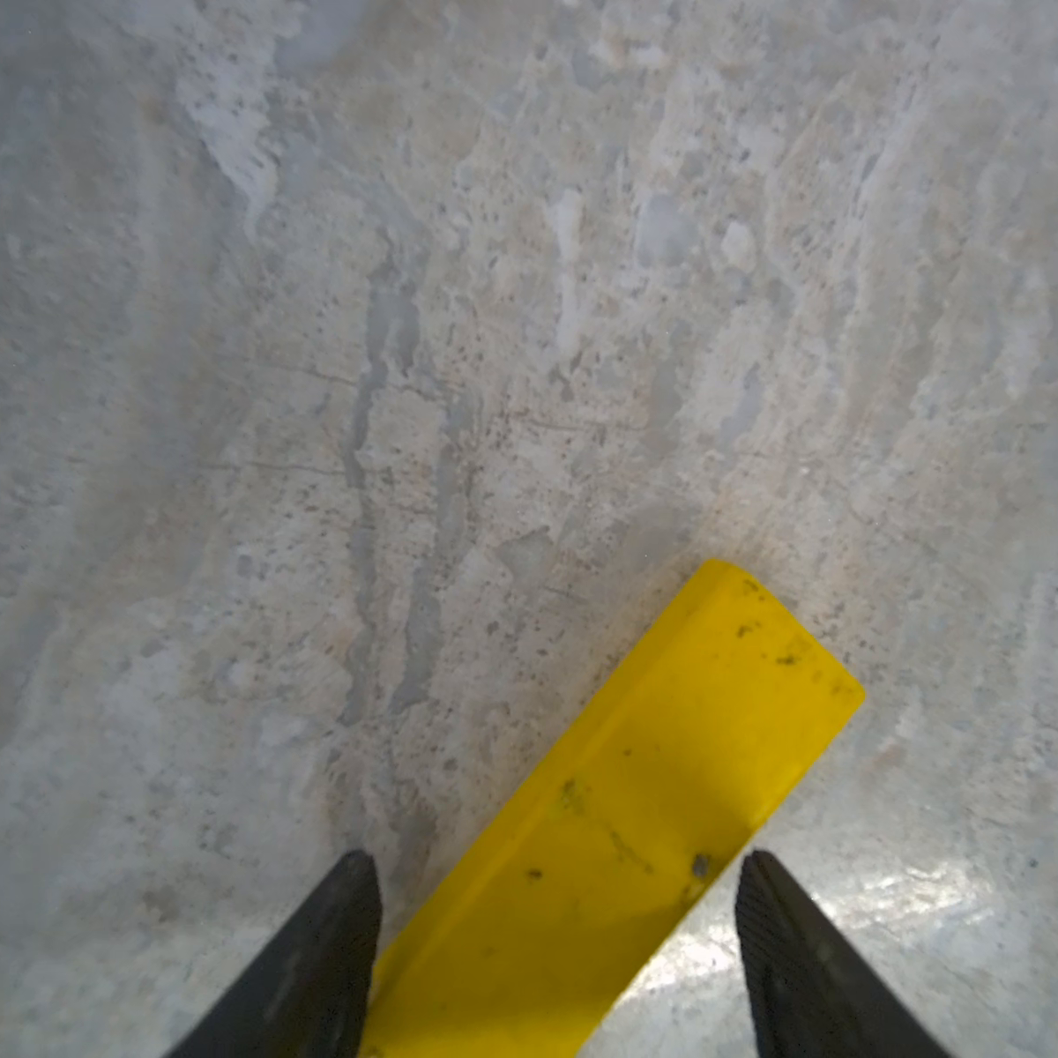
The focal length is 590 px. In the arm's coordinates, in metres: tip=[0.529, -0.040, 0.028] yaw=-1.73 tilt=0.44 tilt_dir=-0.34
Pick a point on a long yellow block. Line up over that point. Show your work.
Long yellow block: pixel (651, 789)
Going straight down, the gripper lands at: (563, 873)
Gap right in the picture: about 0.013 m
Gap up in the picture: about 0.016 m
Picture right, in the arm's axes = (cos(yaw), sin(yaw)) = (cos(-1.73), sin(-1.73)) = (-0.159, -0.987)
Picture up, in the arm's axes = (-sin(yaw), cos(yaw)) = (0.987, -0.159)
Move = gap right * picture right + gap up * picture up = 0.013 * (-0.159, -0.987) + 0.016 * (0.987, -0.159) = (0.014, -0.015) m
New position = tip + move = (0.529, -0.040) + (0.014, -0.015) = (0.543, -0.055) m
Length of the move = sqrt(0.014^2 + (-0.015)^2) = 0.021 m
Lined up before the move (within 0.02 m)? 0.021 >= 0.02, so no
